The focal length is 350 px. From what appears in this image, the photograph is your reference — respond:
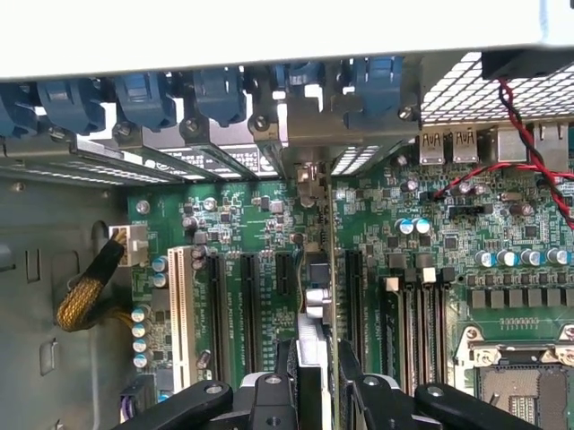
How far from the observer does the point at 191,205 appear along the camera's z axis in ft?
0.70

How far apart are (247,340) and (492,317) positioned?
145mm

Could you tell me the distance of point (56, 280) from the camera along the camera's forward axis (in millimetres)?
165

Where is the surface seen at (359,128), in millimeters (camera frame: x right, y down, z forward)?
(21, -26, 101)

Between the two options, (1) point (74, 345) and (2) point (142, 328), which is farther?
(2) point (142, 328)

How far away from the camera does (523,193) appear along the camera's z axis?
20.3 centimetres

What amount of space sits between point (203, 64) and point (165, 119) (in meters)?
0.04

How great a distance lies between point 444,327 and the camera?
0.674 ft

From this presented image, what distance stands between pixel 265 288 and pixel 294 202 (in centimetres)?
5.5

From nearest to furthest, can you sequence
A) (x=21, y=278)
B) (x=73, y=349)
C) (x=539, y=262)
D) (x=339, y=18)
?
(x=339, y=18)
(x=21, y=278)
(x=73, y=349)
(x=539, y=262)

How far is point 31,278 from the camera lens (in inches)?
5.92

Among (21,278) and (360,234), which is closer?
(21,278)

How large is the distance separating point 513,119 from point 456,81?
0.102 ft

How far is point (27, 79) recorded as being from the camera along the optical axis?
62 millimetres

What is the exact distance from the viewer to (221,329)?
21.3 centimetres

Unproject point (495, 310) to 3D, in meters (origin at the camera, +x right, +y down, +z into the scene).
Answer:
(0.123, 0.054, 0.205)

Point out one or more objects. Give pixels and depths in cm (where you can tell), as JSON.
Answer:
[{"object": "motherboard", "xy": [404, 242], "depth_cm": 20.8}, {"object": "gpu", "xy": [313, 309]}]

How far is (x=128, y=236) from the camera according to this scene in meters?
0.19
